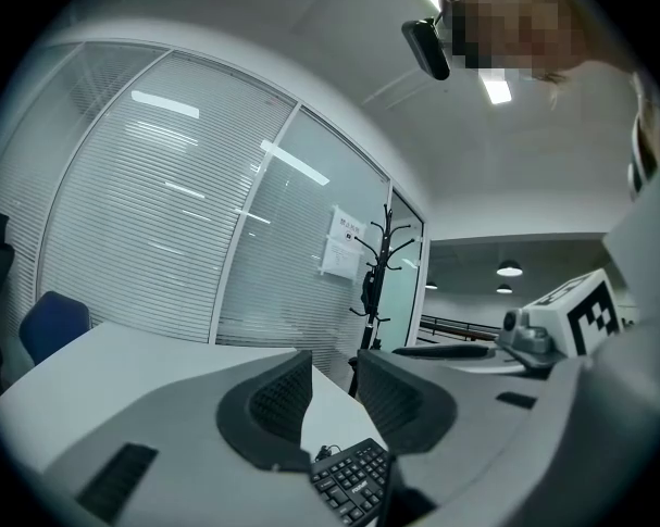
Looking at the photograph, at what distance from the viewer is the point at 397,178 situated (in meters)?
1.592

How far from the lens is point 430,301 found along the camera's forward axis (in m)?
5.322

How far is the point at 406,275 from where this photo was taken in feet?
5.611

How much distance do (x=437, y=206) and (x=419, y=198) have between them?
0.454 meters

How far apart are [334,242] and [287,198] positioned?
407 mm

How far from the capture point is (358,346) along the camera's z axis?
1.226 meters

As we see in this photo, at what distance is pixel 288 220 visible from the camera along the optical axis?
908 mm

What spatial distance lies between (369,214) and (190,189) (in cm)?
120.2

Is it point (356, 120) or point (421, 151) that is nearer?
point (356, 120)

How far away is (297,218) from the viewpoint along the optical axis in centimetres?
93.9

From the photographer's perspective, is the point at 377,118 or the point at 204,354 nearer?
the point at 204,354

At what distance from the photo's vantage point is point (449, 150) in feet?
6.493

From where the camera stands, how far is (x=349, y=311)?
116.6 centimetres

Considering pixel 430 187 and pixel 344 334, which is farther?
pixel 430 187

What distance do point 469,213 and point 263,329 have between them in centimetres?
250.8

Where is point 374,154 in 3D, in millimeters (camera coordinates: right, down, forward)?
(426, -1051, 1383)

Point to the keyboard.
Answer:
(352,484)

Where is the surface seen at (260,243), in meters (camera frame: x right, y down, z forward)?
(-0.364, -0.104, 0.816)
